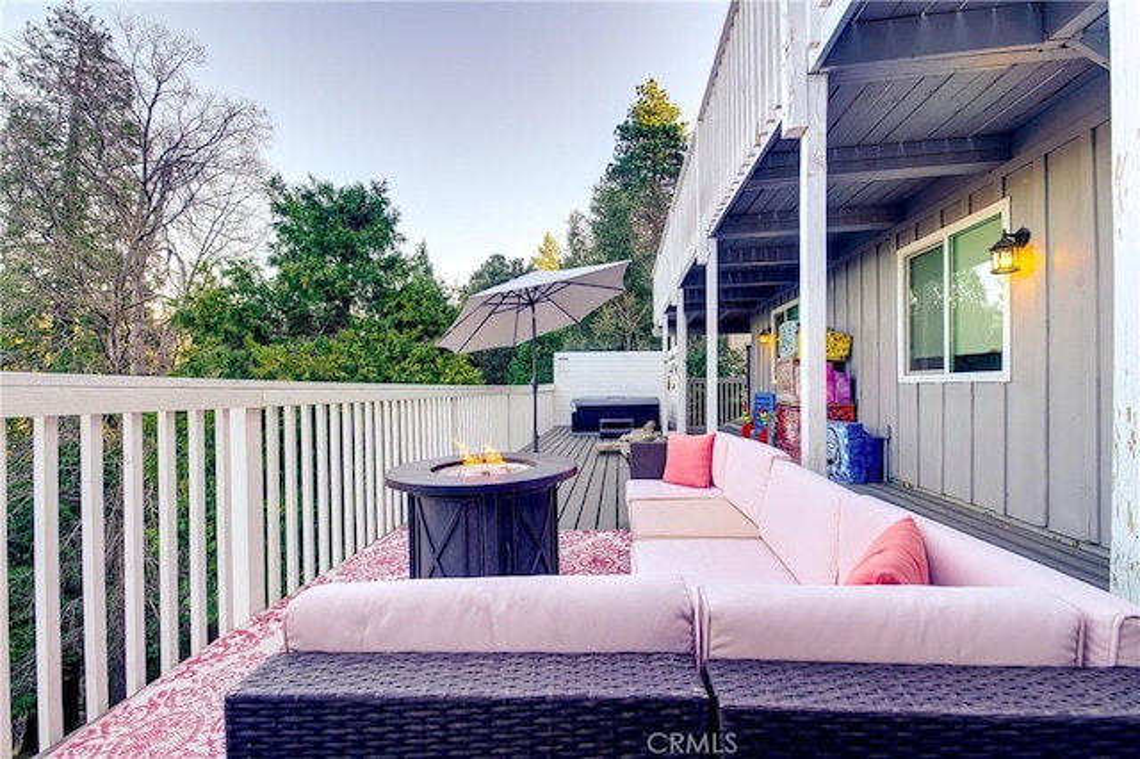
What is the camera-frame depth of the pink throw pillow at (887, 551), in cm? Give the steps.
Edge pixels: (843, 582), (930, 582)
Actual size across the line of sight ~ 21.2 cm
Size in pixels = 930 - 843 = 87 px
Focal length ~ 530 px
Depth = focal length * actual size / size in pixels = 530 * 21.2 / 87 = 129.1 cm
